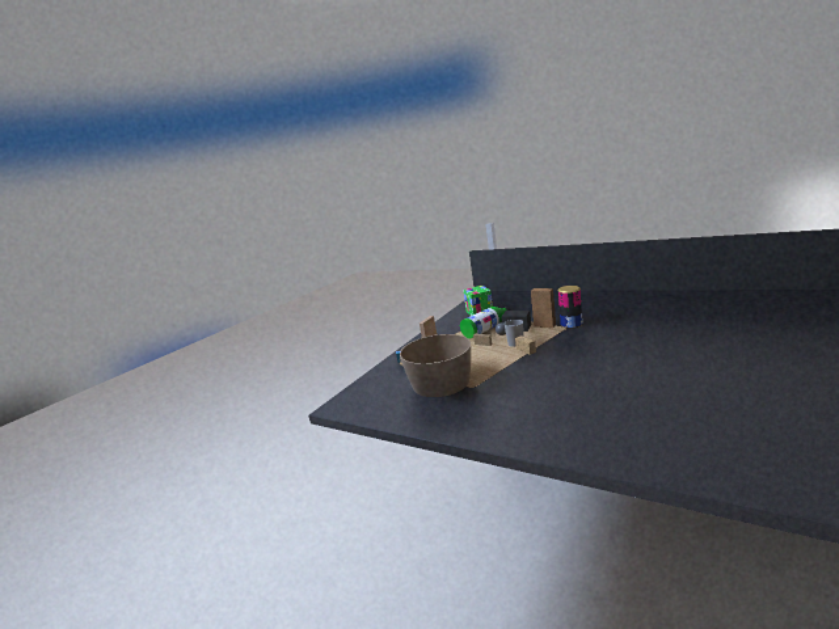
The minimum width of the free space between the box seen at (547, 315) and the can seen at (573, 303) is 0.6 inches.
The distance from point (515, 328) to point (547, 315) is 6.5 inches.
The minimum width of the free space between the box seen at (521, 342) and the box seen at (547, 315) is 6.2 inches.
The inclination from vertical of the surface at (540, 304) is 0°.
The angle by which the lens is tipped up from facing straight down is 72°.
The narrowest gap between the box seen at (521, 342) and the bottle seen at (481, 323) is 6.3 inches.
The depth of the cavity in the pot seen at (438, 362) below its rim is 3.9 inches.
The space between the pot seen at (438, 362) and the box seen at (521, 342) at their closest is 7.1 inches.
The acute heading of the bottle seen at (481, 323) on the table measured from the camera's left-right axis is 37°.
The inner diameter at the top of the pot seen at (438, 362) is 7.1 inches.
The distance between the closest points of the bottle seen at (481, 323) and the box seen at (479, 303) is 3.2 inches.
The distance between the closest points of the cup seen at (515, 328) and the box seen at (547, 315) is 4.4 inches.
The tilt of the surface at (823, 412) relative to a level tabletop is 0°.
